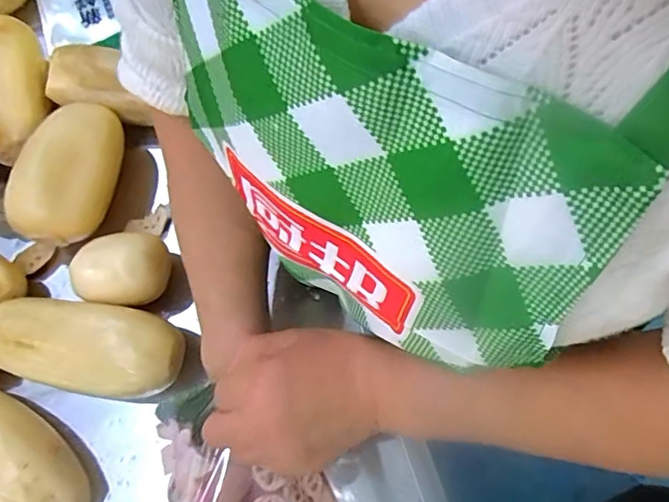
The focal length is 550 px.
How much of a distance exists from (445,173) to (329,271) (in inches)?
4.21

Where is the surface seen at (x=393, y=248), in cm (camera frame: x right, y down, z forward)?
(2.6, -0.1, 23.5)

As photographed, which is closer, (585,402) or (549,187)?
(549,187)

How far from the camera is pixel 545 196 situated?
0.177 meters

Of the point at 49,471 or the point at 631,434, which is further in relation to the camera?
the point at 49,471

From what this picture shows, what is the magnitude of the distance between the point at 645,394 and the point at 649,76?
188 mm

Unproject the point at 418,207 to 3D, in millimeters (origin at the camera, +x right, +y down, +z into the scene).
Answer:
(33, -17, 212)

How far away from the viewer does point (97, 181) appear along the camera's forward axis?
538 mm

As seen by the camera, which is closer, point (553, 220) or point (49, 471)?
point (553, 220)

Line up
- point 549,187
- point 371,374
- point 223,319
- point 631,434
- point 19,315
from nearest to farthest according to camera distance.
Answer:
point 549,187 < point 631,434 < point 371,374 < point 223,319 < point 19,315

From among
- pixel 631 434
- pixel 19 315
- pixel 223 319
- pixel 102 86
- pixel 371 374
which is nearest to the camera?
pixel 631 434

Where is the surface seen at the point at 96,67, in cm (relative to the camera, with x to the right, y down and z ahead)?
(-23.4, -18.1, 56.0)

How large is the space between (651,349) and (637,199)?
6.23 inches

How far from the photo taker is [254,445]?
1.062 feet

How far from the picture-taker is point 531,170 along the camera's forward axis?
0.574ft

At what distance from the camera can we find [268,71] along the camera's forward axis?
8.20 inches

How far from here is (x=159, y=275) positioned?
51.0cm

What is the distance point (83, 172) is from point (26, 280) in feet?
0.391

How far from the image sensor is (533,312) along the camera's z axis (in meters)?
0.211

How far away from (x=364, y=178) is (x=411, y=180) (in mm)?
23

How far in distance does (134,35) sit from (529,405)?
0.316m

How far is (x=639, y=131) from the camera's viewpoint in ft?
0.481

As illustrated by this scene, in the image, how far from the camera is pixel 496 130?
17.1 cm
